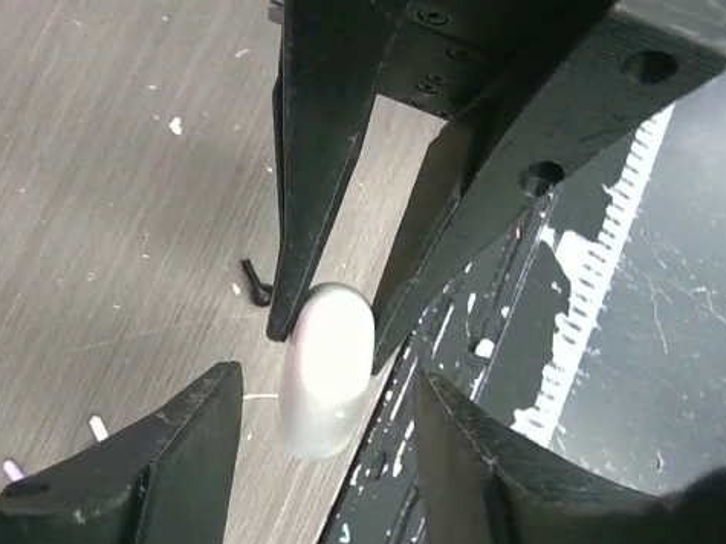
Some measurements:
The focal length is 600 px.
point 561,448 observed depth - 42.7 cm
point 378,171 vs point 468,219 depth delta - 27.1 cm
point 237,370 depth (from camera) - 13.9 cm
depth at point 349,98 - 11.6 cm
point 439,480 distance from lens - 10.9 cm
